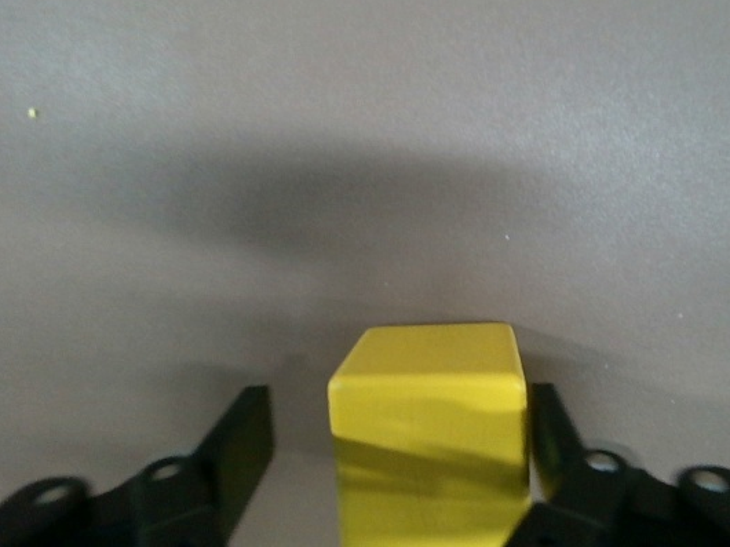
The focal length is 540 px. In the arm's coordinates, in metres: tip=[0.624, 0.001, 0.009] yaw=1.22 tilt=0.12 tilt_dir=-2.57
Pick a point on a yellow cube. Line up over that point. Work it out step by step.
Yellow cube: pixel (427, 401)
Going straight down, the gripper lands at: (400, 412)
Offset right in the picture ≈ 0.012 m
Offset up in the picture ≈ 0.015 m
Picture right, in the arm's axes = (cos(yaw), sin(yaw)) = (cos(1.22), sin(1.22)) = (0.344, 0.939)
Picture up, in the arm's axes = (-sin(yaw), cos(yaw)) = (-0.939, 0.344)
Move = offset right * picture right + offset up * picture up = 0.012 * (0.344, 0.939) + 0.015 * (-0.939, 0.344) = (-0.010, 0.016) m
Target = tip + move = (0.624, 0.001) + (-0.010, 0.016) = (0.614, 0.017) m
Distance to move = sqrt((-0.010)^2 + 0.016^2) = 0.019 m
Already lined up (within 0.02 m)? 0.019 < 0.02, so yes
